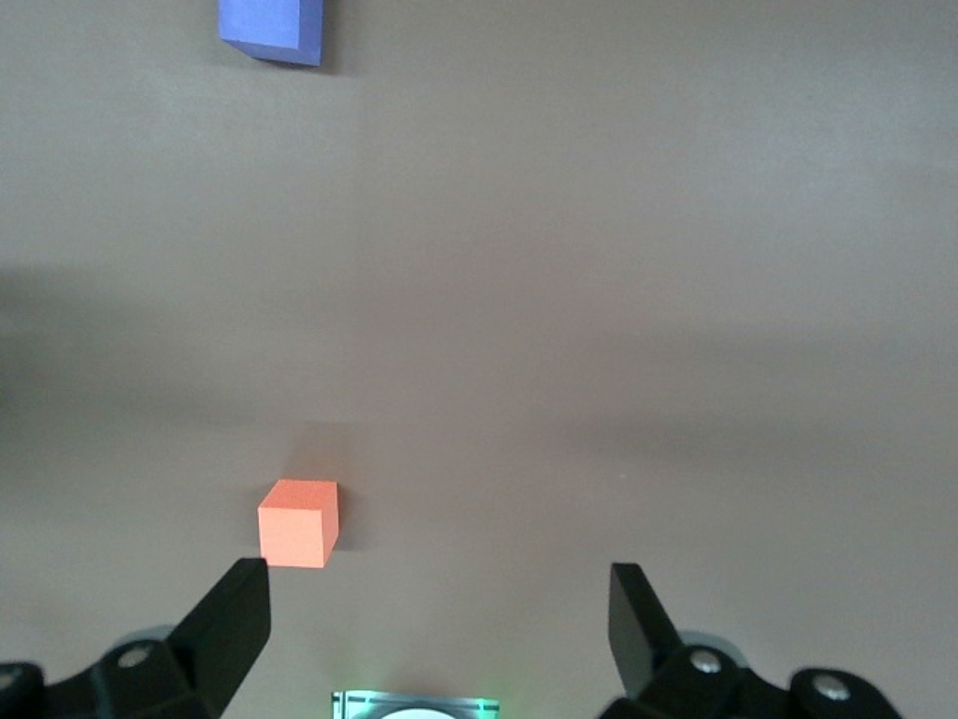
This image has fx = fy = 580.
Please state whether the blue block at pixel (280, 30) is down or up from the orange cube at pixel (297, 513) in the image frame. up
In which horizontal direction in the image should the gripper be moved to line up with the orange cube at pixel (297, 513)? left
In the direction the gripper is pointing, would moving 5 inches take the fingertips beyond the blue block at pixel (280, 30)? no
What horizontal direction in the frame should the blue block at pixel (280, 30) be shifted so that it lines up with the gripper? right
